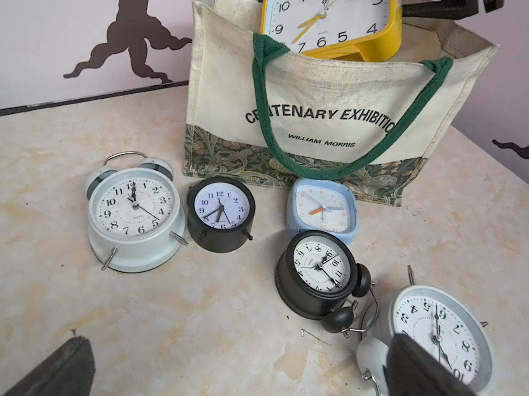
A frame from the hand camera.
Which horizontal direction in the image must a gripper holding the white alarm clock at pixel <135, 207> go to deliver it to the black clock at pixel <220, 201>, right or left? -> Right.
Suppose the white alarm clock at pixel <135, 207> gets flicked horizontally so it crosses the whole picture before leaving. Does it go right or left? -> Right.
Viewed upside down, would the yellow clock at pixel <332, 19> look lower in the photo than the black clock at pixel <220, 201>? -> Yes.
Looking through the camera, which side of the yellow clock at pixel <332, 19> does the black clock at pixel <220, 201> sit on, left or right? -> Left.
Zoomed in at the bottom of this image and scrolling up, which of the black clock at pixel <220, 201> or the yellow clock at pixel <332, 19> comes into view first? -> The black clock.
